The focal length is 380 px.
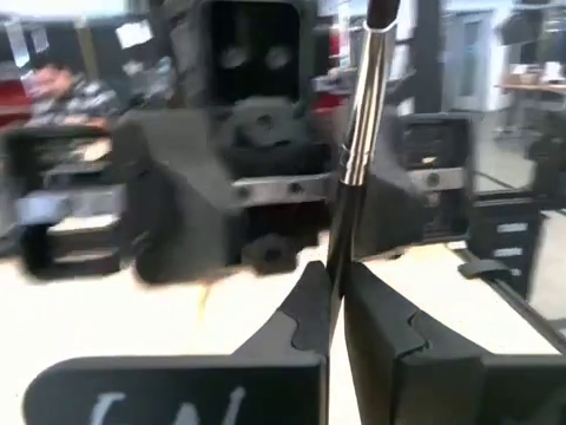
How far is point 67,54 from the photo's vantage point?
367.7 cm

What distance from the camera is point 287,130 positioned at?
15.4 centimetres

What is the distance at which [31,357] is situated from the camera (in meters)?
0.383

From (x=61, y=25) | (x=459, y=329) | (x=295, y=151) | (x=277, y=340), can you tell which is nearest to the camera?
(x=277, y=340)

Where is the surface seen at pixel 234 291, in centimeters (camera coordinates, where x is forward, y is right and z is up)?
(46.9, -5.9, -9.6)

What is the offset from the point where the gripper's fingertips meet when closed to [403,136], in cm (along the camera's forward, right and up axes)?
(6.2, 3.9, 5.5)

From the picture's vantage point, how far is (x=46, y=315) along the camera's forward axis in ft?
1.478

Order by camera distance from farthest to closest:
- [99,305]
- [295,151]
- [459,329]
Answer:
[99,305]
[459,329]
[295,151]

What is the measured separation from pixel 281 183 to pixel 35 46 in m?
4.424

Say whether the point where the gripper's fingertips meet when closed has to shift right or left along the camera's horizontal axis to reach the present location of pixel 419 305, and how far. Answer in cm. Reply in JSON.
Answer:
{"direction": "right", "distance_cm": 13.3}

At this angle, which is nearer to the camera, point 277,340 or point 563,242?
point 277,340

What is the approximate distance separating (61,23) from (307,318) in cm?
443.4

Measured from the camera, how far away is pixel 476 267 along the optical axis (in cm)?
45.7

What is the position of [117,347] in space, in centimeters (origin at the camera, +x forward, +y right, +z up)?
(38.4, -16.4, -13.4)

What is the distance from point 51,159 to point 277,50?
102 mm

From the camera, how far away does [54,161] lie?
15.0cm

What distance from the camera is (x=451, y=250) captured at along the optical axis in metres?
0.521

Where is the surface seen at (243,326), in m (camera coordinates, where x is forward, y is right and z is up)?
(0.400, -0.041, -0.119)

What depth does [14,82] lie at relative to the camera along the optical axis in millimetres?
3672

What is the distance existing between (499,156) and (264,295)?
12.948ft

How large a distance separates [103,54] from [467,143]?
4.353 m

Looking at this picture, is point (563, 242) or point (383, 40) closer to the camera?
point (383, 40)

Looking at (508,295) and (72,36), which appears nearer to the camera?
(508,295)

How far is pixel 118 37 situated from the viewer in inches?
147.18

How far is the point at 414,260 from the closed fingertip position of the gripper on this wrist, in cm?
42.9

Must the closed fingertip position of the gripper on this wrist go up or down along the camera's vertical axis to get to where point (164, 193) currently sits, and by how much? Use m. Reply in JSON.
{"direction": "up", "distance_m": 0.027}

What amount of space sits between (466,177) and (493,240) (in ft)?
1.756
